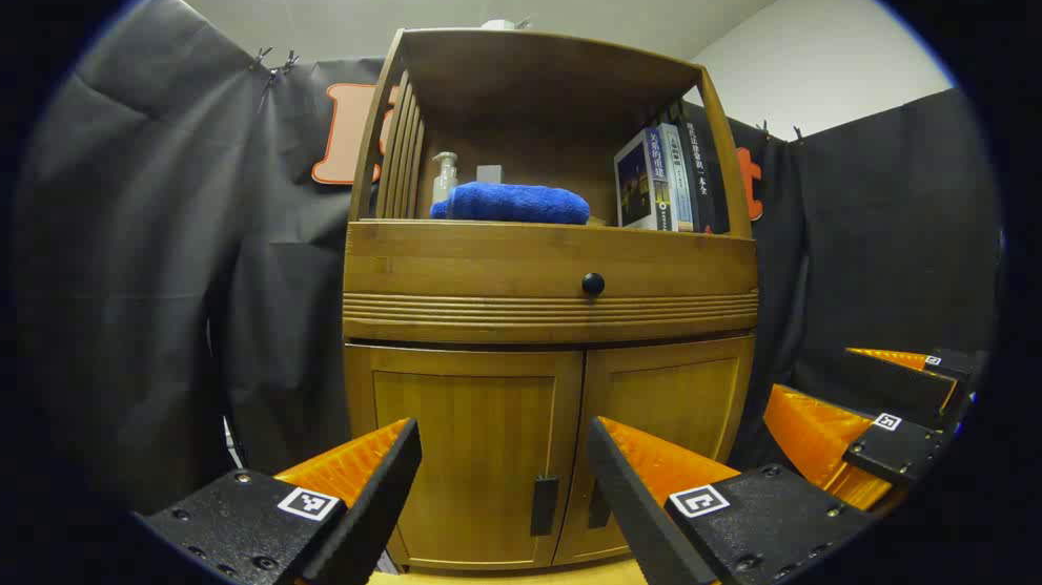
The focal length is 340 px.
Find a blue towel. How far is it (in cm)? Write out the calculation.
Pixel: (507, 203)
Edges: (447, 200), (588, 205)
Apparent span = √((588 - 447)² + (205 - 200)²) = 141 px
Actual span ≈ 16.8 cm
Depth = focal length · actual span / apparent span = 340 · 16.8 / 141 = 40.5 cm
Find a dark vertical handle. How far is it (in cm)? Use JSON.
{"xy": [544, 486], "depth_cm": 31.5}
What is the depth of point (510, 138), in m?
0.734
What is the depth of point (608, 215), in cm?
73.1
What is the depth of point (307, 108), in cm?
68.8
